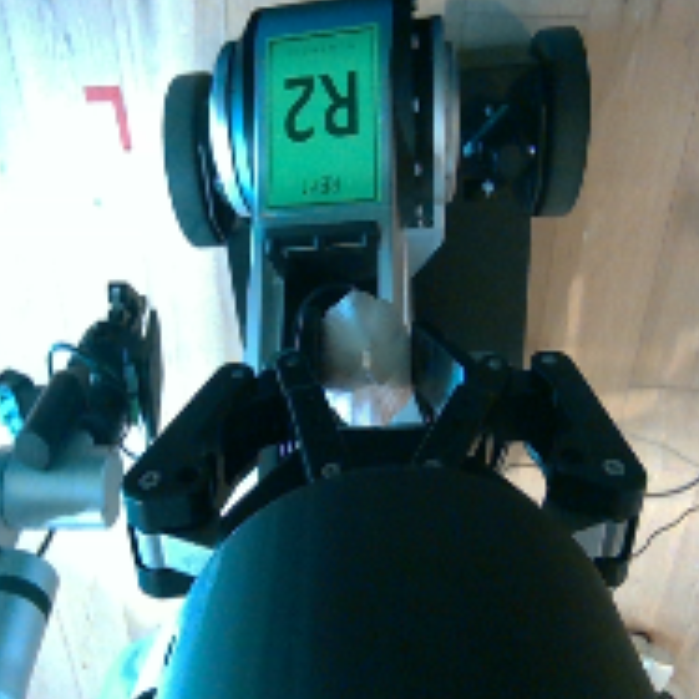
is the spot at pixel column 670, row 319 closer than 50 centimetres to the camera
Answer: nope
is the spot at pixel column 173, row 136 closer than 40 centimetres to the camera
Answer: nope
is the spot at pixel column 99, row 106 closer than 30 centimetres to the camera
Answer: nope
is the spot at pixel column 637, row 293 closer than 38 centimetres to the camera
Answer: nope
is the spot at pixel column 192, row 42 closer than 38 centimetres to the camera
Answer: nope
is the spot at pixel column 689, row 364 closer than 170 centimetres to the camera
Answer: yep
